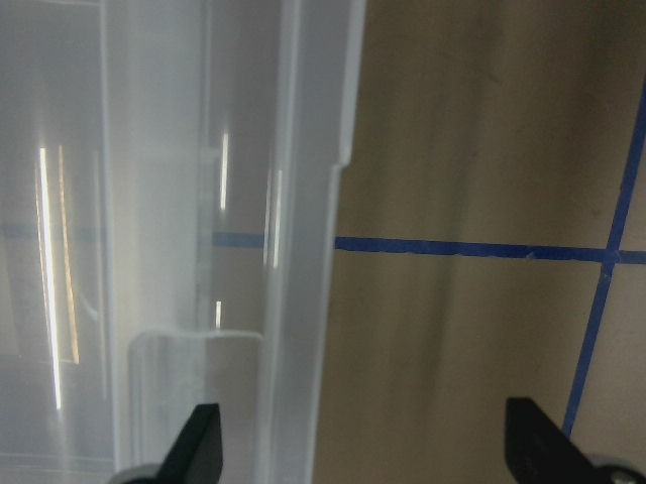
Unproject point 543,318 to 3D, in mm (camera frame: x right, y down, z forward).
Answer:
(163, 60, 354)

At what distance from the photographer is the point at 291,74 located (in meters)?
0.290

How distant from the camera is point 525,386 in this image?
37.0cm

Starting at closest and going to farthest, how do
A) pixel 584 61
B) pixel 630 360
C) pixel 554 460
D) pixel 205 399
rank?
pixel 554 460, pixel 584 61, pixel 205 399, pixel 630 360

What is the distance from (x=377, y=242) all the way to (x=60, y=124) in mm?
214

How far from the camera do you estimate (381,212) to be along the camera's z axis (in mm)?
321

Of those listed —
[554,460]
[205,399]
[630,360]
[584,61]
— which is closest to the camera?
[554,460]

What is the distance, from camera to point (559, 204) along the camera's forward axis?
33.0 centimetres

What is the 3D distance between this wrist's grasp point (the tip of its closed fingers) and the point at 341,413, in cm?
21.6

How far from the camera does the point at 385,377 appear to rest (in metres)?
0.357

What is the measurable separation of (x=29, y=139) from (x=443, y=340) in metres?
0.309

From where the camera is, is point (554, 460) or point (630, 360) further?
point (630, 360)

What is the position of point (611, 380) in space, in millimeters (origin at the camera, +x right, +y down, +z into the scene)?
(228, 115, 375)

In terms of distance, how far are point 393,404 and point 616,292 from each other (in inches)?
7.51

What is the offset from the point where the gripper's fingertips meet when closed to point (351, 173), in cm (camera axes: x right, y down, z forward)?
(0.4, -10.3, 15.2)

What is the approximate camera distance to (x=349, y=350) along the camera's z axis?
0.348 meters

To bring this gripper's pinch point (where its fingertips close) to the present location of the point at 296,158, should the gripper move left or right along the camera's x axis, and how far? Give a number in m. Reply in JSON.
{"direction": "left", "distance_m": 0.032}

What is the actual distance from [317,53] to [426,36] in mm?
69

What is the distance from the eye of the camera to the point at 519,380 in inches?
14.49

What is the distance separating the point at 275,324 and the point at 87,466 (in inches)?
7.07

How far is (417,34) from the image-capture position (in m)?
0.291

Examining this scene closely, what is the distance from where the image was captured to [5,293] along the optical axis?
1.006 feet

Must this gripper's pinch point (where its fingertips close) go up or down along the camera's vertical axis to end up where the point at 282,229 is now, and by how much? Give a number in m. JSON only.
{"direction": "up", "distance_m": 0.066}

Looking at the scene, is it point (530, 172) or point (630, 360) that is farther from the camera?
point (630, 360)

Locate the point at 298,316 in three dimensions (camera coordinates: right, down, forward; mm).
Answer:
(-22, 56, 336)

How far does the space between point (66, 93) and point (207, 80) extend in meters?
0.083
